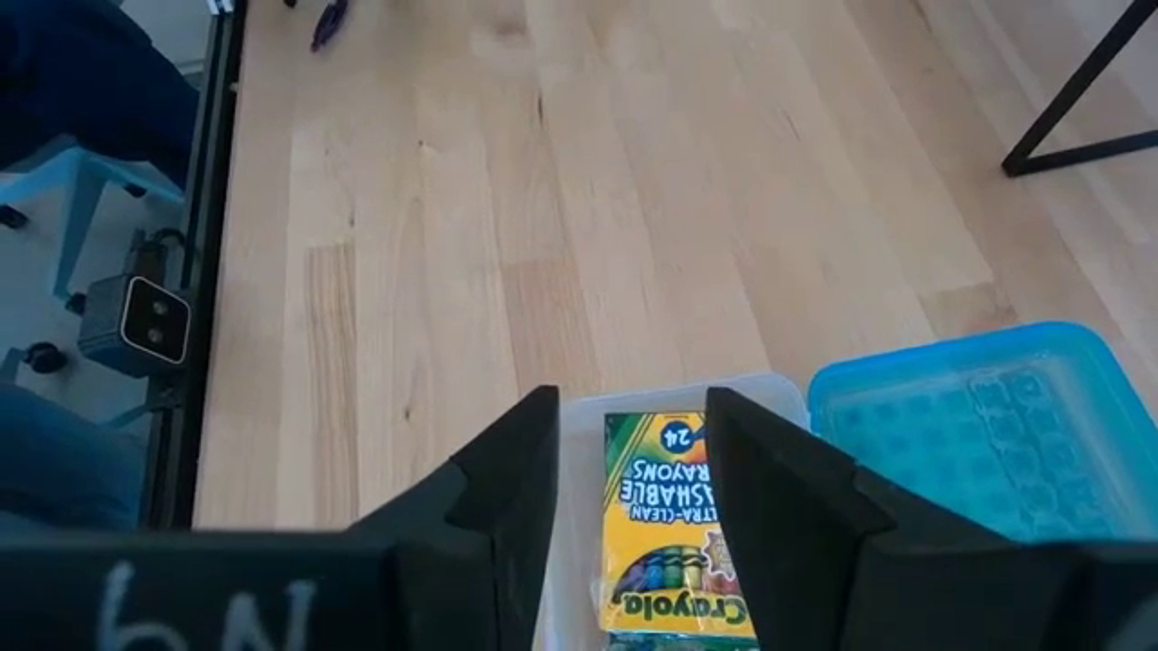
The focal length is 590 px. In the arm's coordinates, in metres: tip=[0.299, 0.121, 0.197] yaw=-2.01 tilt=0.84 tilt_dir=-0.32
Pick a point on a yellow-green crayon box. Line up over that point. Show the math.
Yellow-green crayon box: at (673, 525)
Spot straight below the gripper: (647, 541)
Gap right in the image ≈ 0.011 m
Gap up in the image ≈ 0.006 m
Image right, in the arm's axes = (cos(yaw), sin(yaw)) = (cos(-2.01), sin(-2.01)) = (-0.425, -0.905)
Image up, in the arm's axes = (-sin(yaw), cos(yaw)) = (0.905, -0.425)
Move = gap right × image right + gap up × image up = 0.011 × (-0.425, -0.905) + 0.006 × (0.905, -0.425) = (0.001, -0.013) m
Target = tip + move = (0.299, 0.121) + (0.001, -0.013) = (0.300, 0.108) m
Distance to move = √(0.001² + (-0.013)²) = 0.013 m
Already lined up (within 0.02 m)? 0.013 < 0.02, so yes
